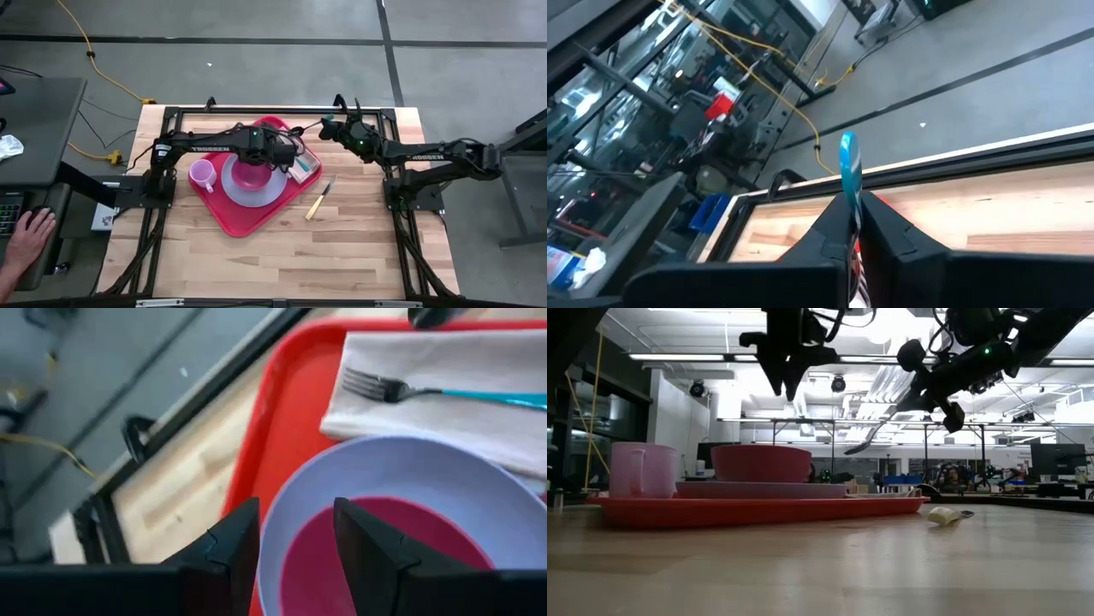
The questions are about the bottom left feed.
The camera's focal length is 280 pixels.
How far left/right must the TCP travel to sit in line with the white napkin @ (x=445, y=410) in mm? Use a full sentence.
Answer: Measured left/right from the fingertips, the white napkin @ (x=445, y=410) sits 146mm to the right.
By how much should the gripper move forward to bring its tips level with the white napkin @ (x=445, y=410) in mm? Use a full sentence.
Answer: Looking down the gripper's axis, the fingertips are behind the white napkin @ (x=445, y=410) by 160mm.
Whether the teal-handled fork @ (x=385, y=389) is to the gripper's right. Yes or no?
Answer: yes
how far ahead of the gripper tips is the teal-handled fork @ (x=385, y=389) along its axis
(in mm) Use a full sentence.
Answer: Along where the gripper points, the separation between its tips and the teal-handled fork @ (x=385, y=389) is 190mm.
